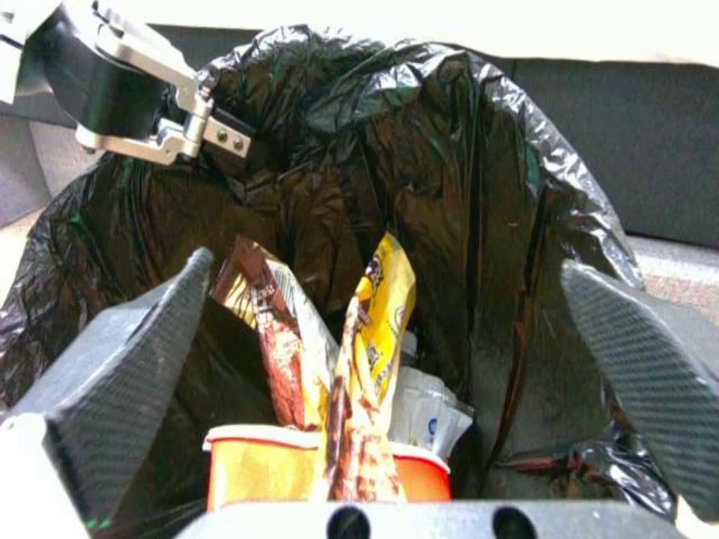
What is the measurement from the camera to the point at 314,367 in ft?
0.767

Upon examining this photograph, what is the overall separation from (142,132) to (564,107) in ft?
1.151

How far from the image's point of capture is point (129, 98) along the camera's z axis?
162 millimetres

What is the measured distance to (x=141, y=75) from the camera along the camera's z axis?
161 millimetres

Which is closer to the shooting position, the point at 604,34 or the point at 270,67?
the point at 270,67

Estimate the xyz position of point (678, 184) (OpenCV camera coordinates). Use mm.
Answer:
(303, -61, 347)

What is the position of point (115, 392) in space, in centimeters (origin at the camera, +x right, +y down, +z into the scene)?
(-4.7, 1.8, 6.9)

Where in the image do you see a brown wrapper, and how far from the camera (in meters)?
[278, 337], 0.239 meters

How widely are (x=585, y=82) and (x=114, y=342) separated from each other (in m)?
0.388

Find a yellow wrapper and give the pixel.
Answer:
(378, 314)

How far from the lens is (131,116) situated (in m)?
0.167

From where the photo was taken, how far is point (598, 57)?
0.316 m

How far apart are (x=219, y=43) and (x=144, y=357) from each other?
39.2 cm

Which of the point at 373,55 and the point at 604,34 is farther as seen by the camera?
the point at 604,34

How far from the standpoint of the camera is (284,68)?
202mm

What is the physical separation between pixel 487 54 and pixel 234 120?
24.3 cm

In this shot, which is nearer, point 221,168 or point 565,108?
point 221,168

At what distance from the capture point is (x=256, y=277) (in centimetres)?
24.5

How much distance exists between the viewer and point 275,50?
196 mm
